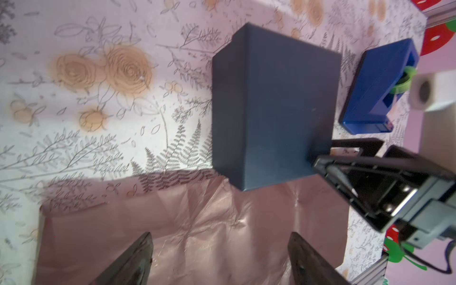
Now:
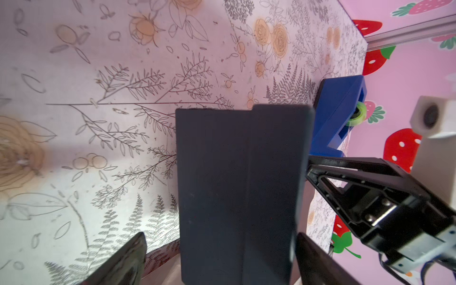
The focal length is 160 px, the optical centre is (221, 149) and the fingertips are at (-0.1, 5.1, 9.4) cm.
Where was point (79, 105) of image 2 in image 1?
[171, 47]
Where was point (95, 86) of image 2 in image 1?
[180, 36]
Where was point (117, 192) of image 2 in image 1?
[186, 113]
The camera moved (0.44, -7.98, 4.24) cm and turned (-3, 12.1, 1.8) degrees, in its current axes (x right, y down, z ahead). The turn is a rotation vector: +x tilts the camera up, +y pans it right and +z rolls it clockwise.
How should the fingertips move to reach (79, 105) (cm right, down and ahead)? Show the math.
In image 1: (171, 47)
Lens distortion: small, but non-square pixels can throw off triangulation
Depth ≈ 10.7 cm
Right of the camera = (x - centre x) · depth / focal length = (79 - 221) · 10.7 / 160 = -9.5 cm
Down from the camera = (y - centre y) · depth / focal length = (105 - 149) · 10.7 / 160 = -2.9 cm
Offset = (right, down, depth) - fingertips = (-9.5, -2.9, 10.7) - (-0.1, 5.1, 9.4) = (-9.4, -8.0, 1.3) cm
Would the fingertips close on that exact spot? no
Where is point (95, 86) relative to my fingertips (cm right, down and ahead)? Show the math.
In image 1: (180, 36)
Lens distortion: small, but non-square pixels can throw off triangulation
Depth ≈ 11.0 cm
Right of the camera ≈ -8.7 cm
Down from the camera ≈ -4.1 cm
Offset = (right, down, depth) - fingertips = (-8.7, -4.1, 11.0) - (-0.1, 5.1, 9.4) = (-8.6, -9.2, 1.6) cm
Would the fingertips close on that exact spot? no
